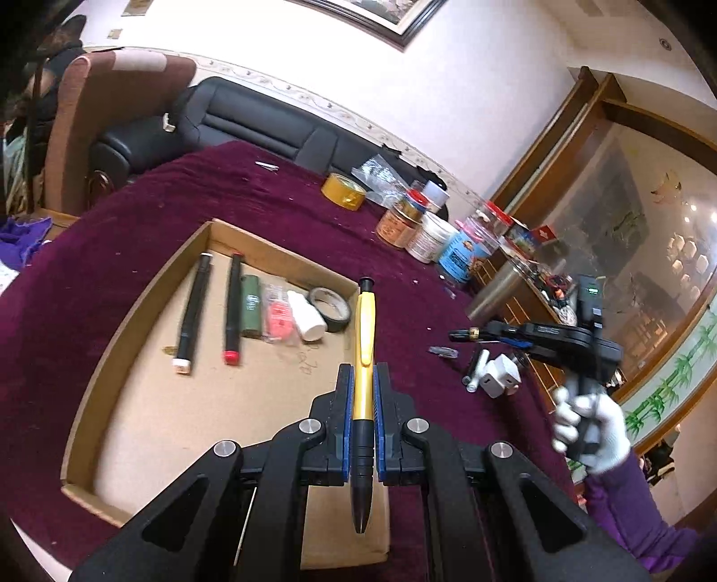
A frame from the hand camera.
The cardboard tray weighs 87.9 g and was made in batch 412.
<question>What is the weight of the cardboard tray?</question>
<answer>The cardboard tray weighs 87.9 g.</answer>
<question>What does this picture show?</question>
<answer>It shows a gripper holding a pen above a cardboard tray of small items on a cloth-covered surface in a room.</answer>
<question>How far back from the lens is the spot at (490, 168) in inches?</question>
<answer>About 65.3 inches from the camera.</answer>
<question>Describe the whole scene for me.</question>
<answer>A black gripper holds a yellow and black pen over a shallow cardboard tray containing markers, a roll of black tape and a few other small items. The tray sits on a dark purple cloth, with jars and a roll of yellow tape further back. Behind them is a black leather sofa, and on the right a hand in a white glove is near another black device.</answer>
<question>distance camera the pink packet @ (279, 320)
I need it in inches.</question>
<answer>That's 10.3 inches.</answer>
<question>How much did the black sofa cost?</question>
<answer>The photo can't tell me what the sofa cost.</answer>
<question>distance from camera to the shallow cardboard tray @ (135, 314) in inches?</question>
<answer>I'd say 6.0 inches.</answer>
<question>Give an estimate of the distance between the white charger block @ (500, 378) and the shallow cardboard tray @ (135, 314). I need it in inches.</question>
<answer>18.6 inches or so.</answer>
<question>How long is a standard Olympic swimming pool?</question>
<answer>50 metres.</answer>
